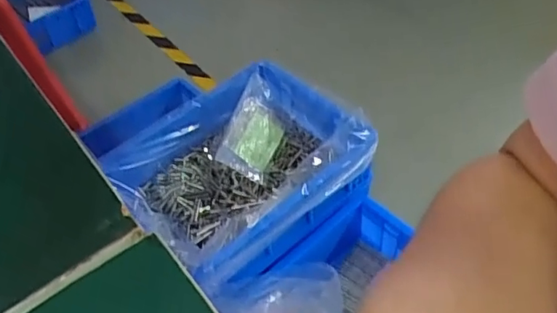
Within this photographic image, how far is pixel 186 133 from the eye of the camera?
0.96 m

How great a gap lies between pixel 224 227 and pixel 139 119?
0.34m

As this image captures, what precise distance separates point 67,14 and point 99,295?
1.22 m

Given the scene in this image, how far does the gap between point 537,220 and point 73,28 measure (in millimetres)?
1323

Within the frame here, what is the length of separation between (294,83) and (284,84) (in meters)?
0.02

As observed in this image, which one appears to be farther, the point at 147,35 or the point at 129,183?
the point at 147,35

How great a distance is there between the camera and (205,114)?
0.97 metres

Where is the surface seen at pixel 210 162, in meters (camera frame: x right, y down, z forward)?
(-0.117, 0.011, 0.976)

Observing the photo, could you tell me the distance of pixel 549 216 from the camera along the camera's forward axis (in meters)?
0.24

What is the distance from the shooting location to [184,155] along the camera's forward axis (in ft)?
3.25

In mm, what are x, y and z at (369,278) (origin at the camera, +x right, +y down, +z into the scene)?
(154, 207, 959)

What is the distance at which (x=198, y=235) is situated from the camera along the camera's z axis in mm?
919

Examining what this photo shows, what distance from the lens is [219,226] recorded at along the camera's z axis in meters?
0.91

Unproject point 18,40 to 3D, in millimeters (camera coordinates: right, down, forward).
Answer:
(-496, -221, 1078)

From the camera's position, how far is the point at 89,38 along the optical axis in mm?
1381

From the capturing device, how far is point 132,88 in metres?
1.40

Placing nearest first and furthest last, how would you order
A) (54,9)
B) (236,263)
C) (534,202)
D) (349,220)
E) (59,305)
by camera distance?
(534,202) < (59,305) < (236,263) < (349,220) < (54,9)

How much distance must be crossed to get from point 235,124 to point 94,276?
0.65m

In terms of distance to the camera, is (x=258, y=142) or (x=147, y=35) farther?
(x=147, y=35)

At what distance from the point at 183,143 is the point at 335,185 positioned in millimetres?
278

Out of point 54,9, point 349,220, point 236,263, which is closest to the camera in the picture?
point 236,263

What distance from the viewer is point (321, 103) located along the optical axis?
0.97m

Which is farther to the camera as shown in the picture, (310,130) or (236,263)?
(310,130)
